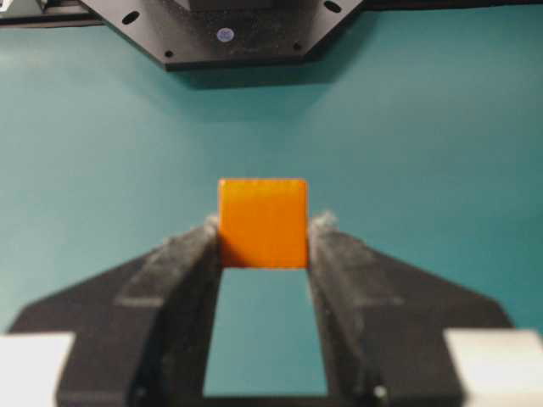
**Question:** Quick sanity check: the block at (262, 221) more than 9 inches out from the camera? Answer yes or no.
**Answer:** No

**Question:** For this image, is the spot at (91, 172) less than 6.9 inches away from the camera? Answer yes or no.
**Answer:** No

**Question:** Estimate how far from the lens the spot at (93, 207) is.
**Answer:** 11.7 inches

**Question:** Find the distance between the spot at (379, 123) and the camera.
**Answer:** 12.4 inches

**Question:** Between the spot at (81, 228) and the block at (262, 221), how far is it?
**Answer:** 6.9 inches

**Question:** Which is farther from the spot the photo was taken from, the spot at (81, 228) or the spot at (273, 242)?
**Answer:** The spot at (81, 228)

